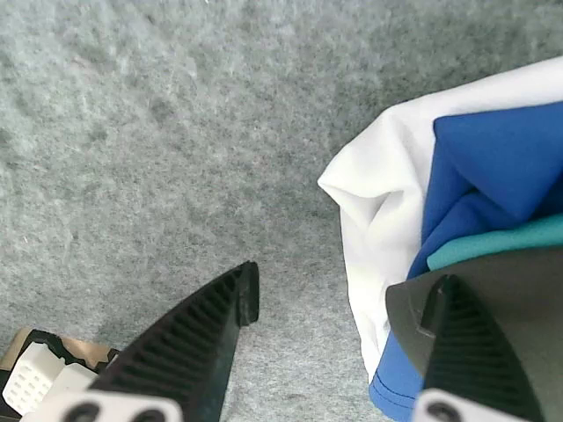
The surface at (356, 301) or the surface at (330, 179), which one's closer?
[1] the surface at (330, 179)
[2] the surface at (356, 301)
1
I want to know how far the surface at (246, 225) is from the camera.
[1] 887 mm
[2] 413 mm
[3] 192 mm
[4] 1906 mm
3
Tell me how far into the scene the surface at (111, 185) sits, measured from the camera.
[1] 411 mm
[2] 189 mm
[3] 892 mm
2
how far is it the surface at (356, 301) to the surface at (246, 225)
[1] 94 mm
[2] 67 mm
2
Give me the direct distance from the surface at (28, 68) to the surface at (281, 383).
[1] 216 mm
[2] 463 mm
1
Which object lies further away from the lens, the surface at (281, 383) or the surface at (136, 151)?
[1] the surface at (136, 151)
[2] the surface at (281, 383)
2
